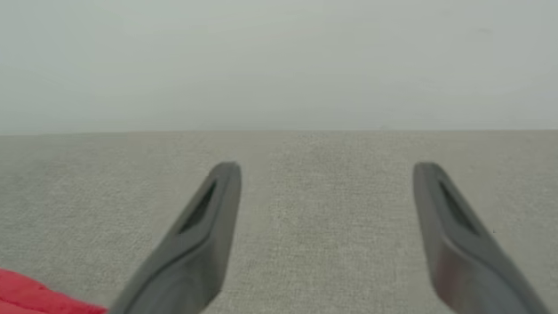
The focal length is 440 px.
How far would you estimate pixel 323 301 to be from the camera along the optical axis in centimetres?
29.5

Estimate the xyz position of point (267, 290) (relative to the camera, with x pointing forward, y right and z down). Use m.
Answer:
(0.309, -0.008, 0.094)

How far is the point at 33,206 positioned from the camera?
0.440m

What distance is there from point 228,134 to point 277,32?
203mm

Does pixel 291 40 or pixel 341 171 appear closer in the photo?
pixel 341 171

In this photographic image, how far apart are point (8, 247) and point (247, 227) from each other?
8.09 inches

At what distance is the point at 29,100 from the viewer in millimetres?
816

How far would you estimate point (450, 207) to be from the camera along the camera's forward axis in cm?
8.9

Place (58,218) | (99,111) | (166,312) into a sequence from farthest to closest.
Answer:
(99,111) → (58,218) → (166,312)

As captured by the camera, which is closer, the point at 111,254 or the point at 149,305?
the point at 149,305

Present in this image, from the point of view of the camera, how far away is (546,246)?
0.313 m

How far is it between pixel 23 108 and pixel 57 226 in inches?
20.56

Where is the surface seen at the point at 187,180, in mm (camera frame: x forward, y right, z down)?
(446, -91, 23)

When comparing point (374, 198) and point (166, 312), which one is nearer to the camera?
point (166, 312)

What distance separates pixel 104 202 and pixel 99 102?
41.0 cm

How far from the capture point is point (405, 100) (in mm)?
669

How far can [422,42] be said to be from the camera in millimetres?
617

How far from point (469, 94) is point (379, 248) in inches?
16.32

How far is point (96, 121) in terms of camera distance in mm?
807

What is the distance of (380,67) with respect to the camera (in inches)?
25.57

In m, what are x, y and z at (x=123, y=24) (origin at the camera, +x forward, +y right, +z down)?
(0.699, -0.241, -0.208)

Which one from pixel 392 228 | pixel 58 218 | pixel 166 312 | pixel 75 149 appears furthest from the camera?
pixel 75 149

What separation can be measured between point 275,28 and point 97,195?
0.355 metres
